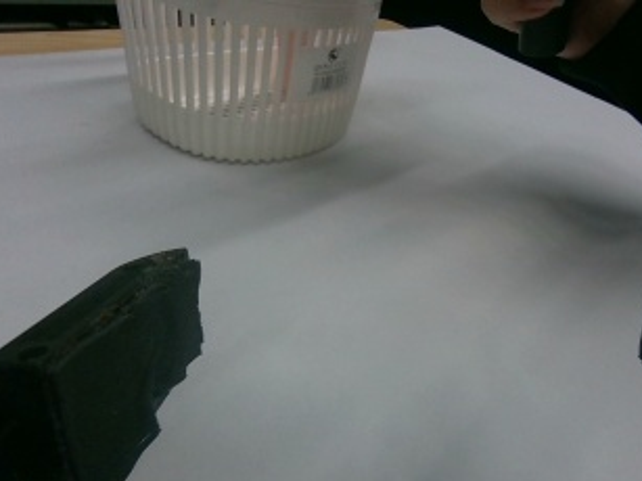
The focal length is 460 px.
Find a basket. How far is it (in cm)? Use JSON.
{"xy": [247, 84], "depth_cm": 24.0}
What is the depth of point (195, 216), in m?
0.234
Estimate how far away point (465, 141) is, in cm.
38.1
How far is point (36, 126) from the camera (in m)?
0.261
